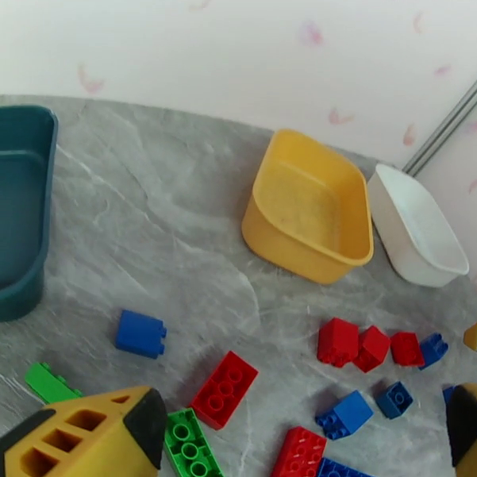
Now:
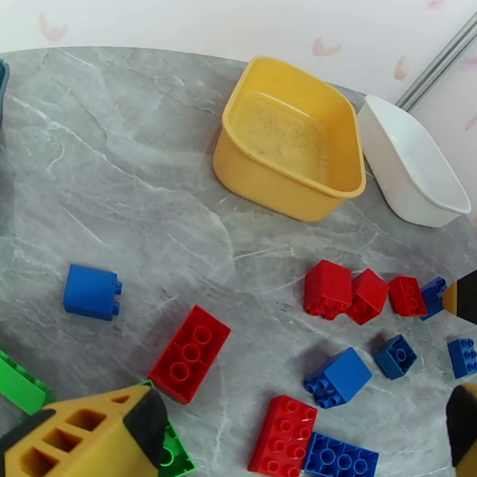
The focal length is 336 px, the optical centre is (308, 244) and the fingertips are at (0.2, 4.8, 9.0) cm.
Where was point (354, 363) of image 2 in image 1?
[358, 403]
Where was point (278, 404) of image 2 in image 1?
[294, 433]
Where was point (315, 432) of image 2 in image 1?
[324, 458]
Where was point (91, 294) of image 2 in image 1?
[140, 336]
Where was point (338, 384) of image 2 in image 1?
[344, 419]
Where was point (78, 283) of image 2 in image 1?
[128, 326]
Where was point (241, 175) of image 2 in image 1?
[266, 242]
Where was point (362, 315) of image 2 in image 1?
[366, 364]
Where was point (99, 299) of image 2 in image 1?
[146, 340]
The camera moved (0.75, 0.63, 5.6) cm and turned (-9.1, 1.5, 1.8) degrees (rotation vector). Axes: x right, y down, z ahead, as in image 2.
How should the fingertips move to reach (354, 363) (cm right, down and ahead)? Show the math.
Same point in image 1: (358, 403)
Lens distortion: too large to triangulate
Estimated depth ~ 25.5 cm
Right of the camera ~ 3.7 cm
Down from the camera ~ 9.6 cm
From the fingertips = (right, down, depth) - fingertips = (3.7, 9.6, 25.5) - (0.2, 4.8, 9.0) = (3.5, 4.8, 16.5) cm
Would the fingertips close on that exact spot? no
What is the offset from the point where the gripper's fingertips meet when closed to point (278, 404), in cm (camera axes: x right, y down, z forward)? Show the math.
Same point in image 1: (294, 433)
Lens distortion: too large to triangulate
Estimated depth ~ 22.0 cm
Right of the camera ~ -2.1 cm
Down from the camera ~ 11.5 cm
From the fingertips = (right, down, depth) - fingertips = (-2.1, 11.5, 22.0) - (0.2, 4.8, 9.0) = (-2.3, 6.7, 13.0) cm
Would the fingertips close on that exact spot? no
